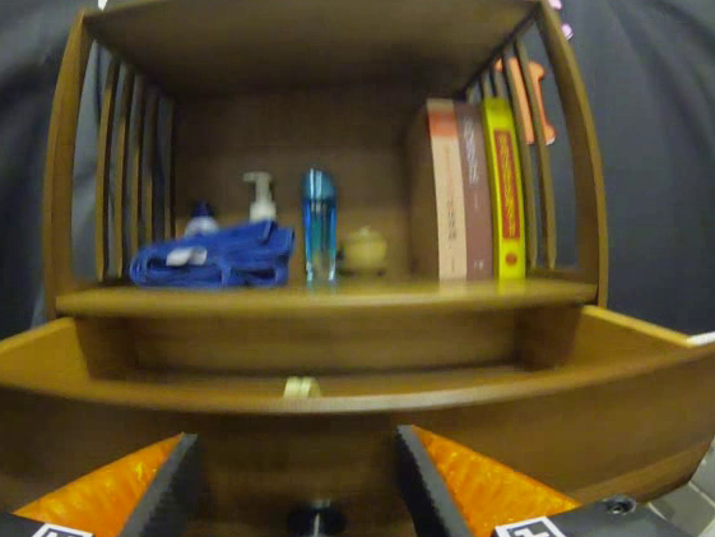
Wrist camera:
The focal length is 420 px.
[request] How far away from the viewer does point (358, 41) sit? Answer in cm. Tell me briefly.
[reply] It's about 52cm away.
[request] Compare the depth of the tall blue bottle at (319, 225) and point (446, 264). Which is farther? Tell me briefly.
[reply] Farther: the tall blue bottle at (319, 225)
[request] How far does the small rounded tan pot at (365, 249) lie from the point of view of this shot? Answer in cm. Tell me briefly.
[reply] Depth: 64cm.
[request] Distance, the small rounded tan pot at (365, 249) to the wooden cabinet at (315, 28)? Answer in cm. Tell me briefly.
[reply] My estimate is 38cm.
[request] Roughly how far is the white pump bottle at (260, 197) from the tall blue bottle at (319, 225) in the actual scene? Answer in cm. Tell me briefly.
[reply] Somewhere around 12cm.
